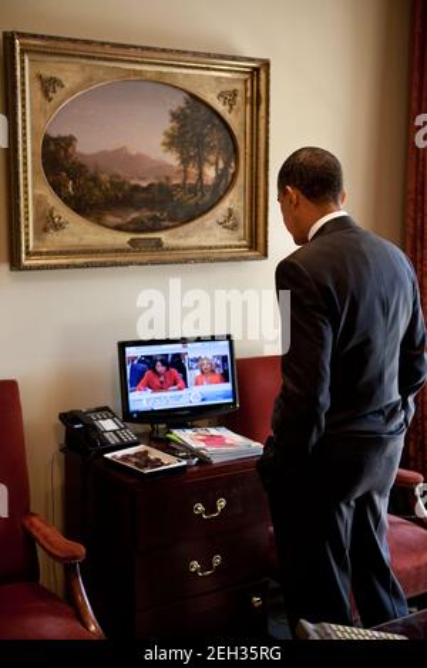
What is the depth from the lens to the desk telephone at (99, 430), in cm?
269.7
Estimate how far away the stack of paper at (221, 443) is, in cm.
275.0
